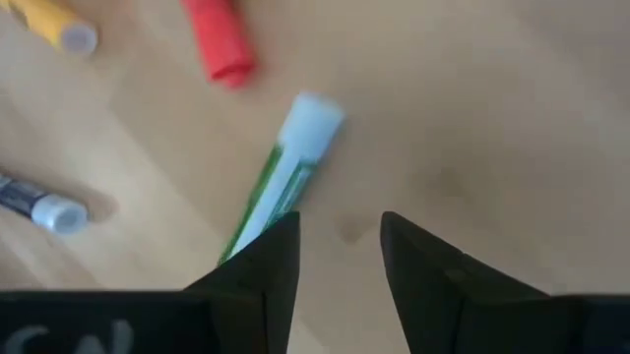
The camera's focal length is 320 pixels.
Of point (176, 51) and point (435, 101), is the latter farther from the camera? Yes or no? no
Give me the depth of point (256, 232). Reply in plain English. Around 5.1 in.
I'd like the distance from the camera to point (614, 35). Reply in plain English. 3.5 in or so.
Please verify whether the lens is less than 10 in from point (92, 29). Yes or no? yes
